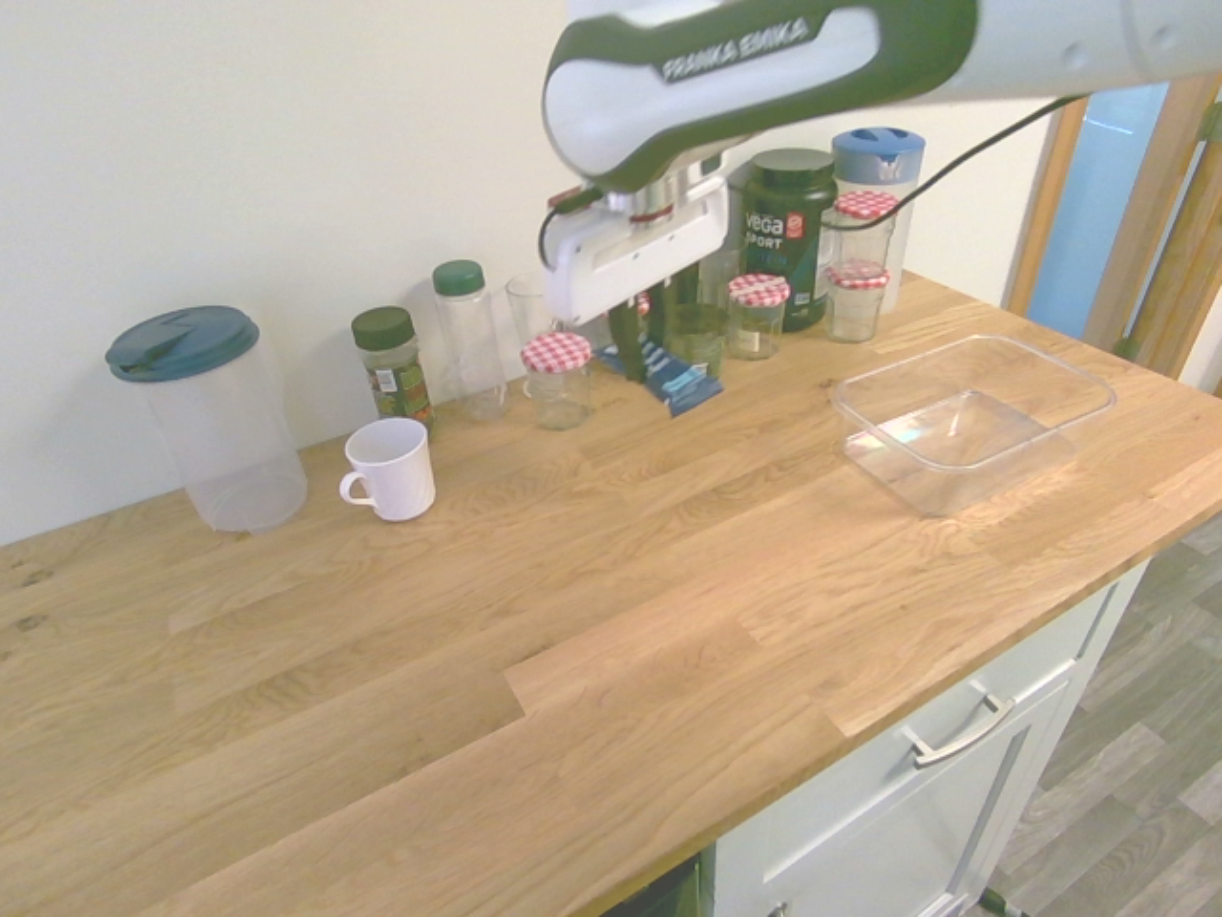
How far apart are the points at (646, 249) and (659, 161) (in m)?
0.200
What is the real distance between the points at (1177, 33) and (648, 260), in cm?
39.7
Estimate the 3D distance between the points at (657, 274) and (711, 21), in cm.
29.0
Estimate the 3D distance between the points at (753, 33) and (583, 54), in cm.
10.9
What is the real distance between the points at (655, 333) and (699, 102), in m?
0.321
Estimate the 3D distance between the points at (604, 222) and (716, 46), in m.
0.225
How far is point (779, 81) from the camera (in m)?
0.363
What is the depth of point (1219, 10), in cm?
27.9
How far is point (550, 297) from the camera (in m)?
0.605
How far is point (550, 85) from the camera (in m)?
0.447
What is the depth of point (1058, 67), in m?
0.324
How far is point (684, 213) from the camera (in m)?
0.652
